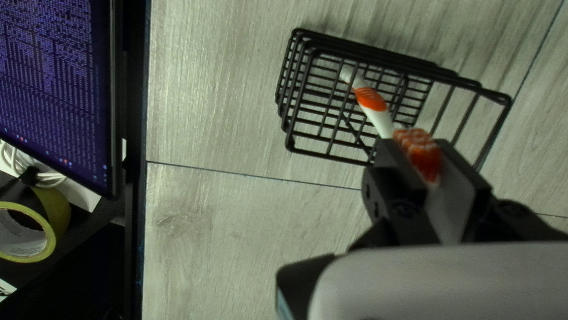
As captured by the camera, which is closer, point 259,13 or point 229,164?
point 259,13

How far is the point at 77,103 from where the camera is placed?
291mm

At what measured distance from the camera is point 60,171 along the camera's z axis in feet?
1.083

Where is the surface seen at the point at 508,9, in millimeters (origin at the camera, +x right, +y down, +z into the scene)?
(173, -116, 287)

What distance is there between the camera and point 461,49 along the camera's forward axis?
297 millimetres

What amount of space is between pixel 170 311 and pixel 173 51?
11.13 inches

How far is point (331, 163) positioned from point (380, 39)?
0.369 feet

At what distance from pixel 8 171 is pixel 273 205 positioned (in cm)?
35.0

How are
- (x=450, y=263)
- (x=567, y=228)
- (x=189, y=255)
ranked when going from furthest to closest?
(x=567, y=228)
(x=189, y=255)
(x=450, y=263)

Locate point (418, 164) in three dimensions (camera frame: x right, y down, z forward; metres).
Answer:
(0.055, 0.002, 0.150)

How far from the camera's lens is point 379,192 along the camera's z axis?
0.137m

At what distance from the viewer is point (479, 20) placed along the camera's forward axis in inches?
11.35

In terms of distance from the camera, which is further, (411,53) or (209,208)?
(209,208)

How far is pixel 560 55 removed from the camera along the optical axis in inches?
12.10

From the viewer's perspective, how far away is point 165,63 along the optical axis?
0.280 meters

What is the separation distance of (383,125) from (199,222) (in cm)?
22.0

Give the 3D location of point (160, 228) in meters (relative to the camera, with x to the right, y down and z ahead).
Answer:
(-0.120, 0.067, 0.348)

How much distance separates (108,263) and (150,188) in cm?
29.0

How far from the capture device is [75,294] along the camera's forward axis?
1.821 feet

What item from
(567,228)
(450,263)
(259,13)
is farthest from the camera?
(567,228)

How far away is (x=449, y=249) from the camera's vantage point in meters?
0.084

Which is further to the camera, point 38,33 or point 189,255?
point 189,255

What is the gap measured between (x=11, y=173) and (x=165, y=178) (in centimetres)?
26.7
